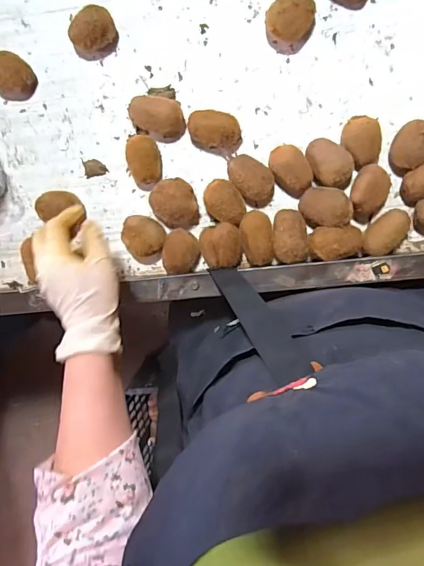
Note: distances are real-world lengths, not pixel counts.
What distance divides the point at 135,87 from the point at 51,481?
1.414ft

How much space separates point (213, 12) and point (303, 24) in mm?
111

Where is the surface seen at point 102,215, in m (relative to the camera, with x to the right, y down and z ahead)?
(-0.138, -0.085, 0.539)

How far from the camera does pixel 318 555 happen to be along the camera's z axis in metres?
0.187

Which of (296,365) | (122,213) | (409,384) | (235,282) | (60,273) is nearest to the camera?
(409,384)

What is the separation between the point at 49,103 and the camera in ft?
1.732

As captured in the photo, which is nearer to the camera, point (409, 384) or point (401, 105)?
point (409, 384)

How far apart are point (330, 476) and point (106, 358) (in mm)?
260

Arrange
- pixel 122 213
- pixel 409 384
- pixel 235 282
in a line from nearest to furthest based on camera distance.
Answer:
pixel 409 384
pixel 235 282
pixel 122 213

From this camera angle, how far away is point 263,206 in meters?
0.521

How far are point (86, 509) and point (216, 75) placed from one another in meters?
0.469

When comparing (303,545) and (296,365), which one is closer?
(303,545)

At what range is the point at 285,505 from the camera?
0.188 metres

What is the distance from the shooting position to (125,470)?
373mm

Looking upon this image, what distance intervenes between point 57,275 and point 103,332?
2.80 inches

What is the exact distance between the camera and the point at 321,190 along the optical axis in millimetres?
484

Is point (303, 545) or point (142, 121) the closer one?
point (303, 545)

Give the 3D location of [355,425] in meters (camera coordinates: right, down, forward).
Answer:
(0.070, 0.069, 0.210)

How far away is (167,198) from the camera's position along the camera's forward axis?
1.612ft

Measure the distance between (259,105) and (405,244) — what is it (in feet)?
0.802

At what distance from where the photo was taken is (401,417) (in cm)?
20.4

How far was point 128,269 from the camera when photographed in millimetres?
545

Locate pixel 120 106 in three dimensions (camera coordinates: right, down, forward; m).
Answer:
(-0.113, -0.218, 0.520)
